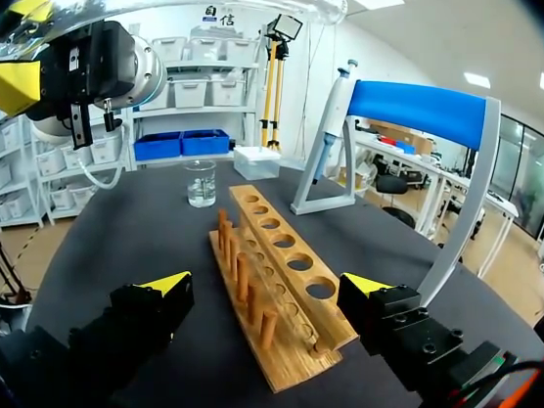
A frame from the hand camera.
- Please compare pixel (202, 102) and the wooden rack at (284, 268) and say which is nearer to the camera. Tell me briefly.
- Going with the wooden rack at (284, 268).
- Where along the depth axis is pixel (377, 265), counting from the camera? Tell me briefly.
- I'd say 27.5 cm.
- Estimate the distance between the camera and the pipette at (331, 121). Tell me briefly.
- Close to 30.2 cm.
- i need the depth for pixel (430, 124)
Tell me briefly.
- Looks like 18.2 cm.
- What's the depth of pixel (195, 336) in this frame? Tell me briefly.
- I'd say 16.4 cm.
